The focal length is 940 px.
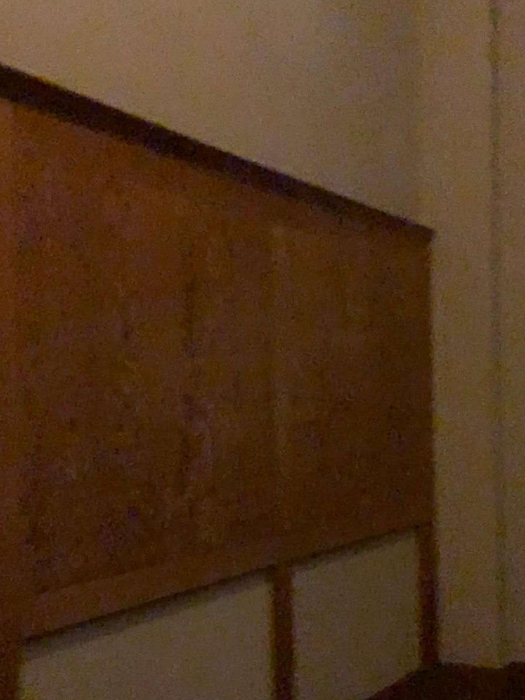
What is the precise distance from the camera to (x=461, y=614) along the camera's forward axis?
433cm

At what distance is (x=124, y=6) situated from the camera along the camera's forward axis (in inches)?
111

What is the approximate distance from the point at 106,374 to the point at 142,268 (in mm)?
353

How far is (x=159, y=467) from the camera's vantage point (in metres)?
2.81

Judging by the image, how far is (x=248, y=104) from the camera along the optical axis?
3.39 metres

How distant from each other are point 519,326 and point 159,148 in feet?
7.18

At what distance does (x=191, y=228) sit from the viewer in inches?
118

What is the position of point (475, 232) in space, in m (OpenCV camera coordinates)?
(1.00, -0.55, 4.42)

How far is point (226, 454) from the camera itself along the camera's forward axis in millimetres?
3115

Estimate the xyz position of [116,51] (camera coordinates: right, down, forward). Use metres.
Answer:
(-0.42, -0.86, 2.79)

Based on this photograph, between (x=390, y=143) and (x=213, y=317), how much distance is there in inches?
66.1

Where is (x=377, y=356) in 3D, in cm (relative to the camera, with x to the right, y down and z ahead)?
(50, 3, 411)

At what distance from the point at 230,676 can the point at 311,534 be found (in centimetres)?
67

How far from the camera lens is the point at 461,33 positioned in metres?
4.47

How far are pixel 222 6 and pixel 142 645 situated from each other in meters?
2.10

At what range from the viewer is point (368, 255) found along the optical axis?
4.10 m

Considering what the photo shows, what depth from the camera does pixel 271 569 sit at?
10.9 ft
